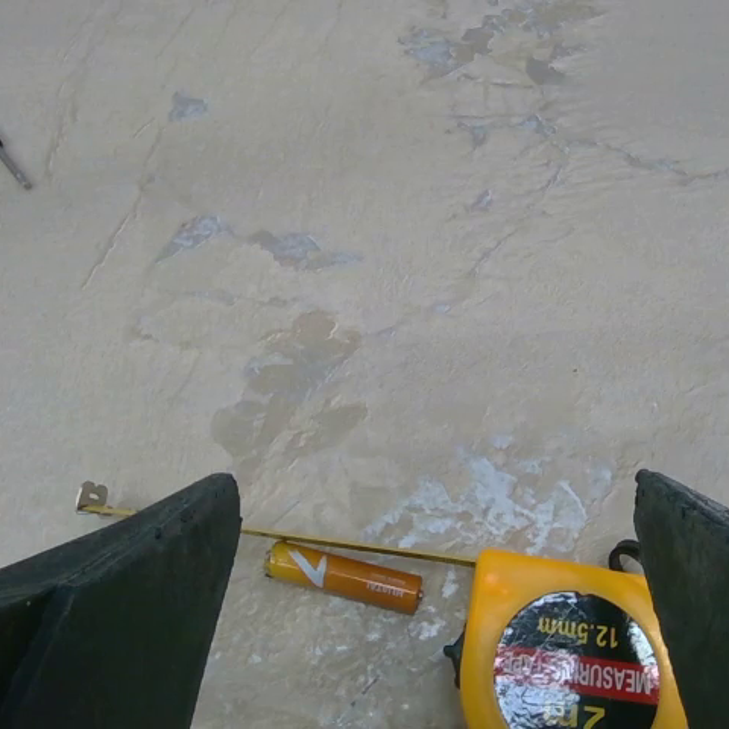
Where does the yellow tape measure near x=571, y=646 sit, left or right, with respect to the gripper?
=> right
